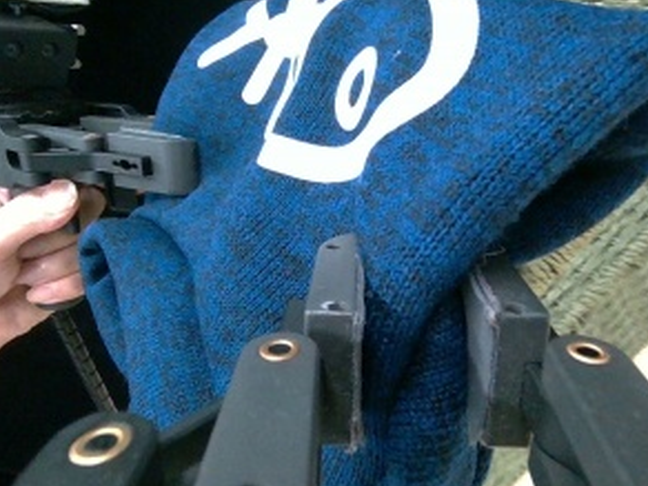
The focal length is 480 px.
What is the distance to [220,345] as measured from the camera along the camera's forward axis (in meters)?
0.141

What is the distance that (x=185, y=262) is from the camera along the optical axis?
0.184 metres

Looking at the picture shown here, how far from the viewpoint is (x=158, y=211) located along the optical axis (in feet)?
0.686

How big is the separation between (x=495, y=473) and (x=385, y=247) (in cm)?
19.0

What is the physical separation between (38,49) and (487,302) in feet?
0.858

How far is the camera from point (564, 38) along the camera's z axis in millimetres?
74

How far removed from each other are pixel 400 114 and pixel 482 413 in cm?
5.8

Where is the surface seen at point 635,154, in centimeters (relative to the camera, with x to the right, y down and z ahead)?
(5.9, -1.7, 8.7)

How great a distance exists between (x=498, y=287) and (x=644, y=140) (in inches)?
1.56

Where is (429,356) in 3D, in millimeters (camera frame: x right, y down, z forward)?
(19, 20, 85)

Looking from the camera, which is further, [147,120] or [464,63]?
[147,120]

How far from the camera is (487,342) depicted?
7.4 cm

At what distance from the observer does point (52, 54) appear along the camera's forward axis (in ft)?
0.833

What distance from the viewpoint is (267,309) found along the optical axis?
0.127 meters

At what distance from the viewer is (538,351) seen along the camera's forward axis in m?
0.071

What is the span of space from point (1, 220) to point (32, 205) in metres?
0.020

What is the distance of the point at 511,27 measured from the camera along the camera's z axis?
82mm

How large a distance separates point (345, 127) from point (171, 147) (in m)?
0.101

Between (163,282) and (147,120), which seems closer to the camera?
(163,282)

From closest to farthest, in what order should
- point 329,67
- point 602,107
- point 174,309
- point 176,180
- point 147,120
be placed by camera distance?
point 602,107
point 329,67
point 174,309
point 176,180
point 147,120

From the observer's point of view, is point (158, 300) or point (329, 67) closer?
point (329, 67)

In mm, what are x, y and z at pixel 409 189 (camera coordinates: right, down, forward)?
(16, -10, 88)

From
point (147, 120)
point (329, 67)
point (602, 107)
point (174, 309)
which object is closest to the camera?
point (602, 107)
